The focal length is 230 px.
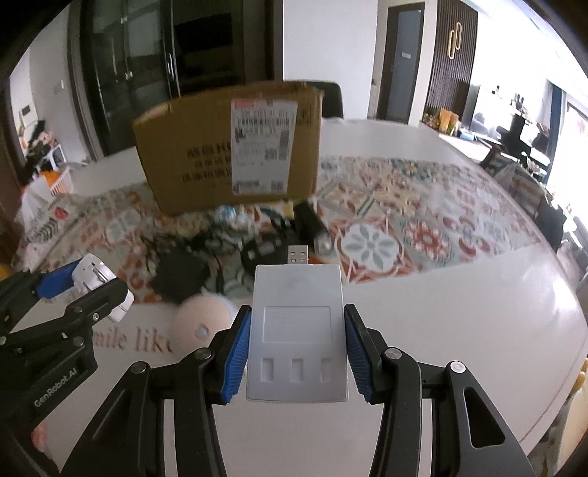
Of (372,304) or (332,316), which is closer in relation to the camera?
(332,316)

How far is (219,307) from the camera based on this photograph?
0.178 metres

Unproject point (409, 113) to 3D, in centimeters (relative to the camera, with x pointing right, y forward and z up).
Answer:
(146.2, 227.5, 181.4)

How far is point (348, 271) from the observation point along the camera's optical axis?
241 millimetres

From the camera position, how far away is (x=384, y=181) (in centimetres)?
36.8

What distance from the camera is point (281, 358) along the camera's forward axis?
98 millimetres

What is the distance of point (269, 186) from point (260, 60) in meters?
1.501

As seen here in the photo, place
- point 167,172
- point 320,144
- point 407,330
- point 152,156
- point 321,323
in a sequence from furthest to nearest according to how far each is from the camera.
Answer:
point 320,144, point 167,172, point 152,156, point 407,330, point 321,323

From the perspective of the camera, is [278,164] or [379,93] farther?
[379,93]

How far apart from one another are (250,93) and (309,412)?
0.426 metres

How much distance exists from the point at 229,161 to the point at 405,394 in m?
0.280

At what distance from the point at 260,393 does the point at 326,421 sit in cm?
9.8

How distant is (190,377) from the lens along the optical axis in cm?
6.3

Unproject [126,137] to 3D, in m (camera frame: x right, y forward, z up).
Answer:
(-0.618, 0.567, 0.419)

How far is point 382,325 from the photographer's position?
0.655 feet

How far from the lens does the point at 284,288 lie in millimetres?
118

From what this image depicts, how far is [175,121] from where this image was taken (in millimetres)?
198

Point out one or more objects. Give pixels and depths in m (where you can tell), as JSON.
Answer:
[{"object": "peach round gadget", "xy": [202, 323], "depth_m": 0.164}, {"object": "open brown cardboard box", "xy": [235, 147], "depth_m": 0.242}, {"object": "black charger block", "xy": [309, 220], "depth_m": 0.253}, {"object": "flat grey USB card reader", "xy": [297, 330], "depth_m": 0.105}, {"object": "adapter", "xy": [99, 283]}, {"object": "white table", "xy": [459, 312], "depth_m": 0.203}]
